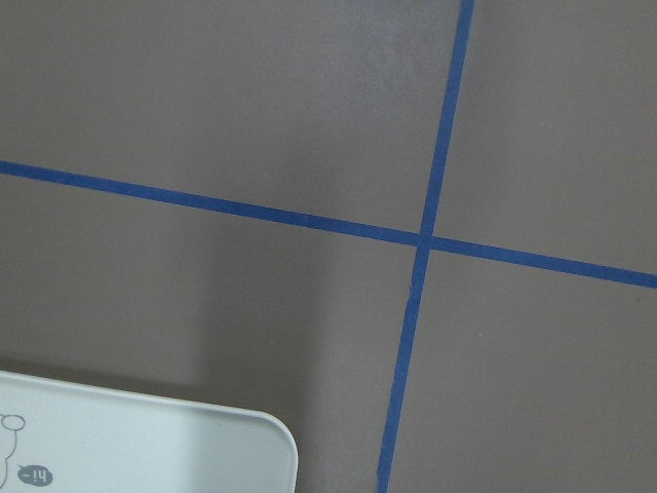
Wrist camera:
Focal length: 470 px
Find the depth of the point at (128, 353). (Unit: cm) About 37.3cm
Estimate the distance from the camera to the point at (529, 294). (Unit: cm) About 36.0cm
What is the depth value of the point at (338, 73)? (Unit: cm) About 37.1cm
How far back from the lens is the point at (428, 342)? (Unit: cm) About 36.3cm
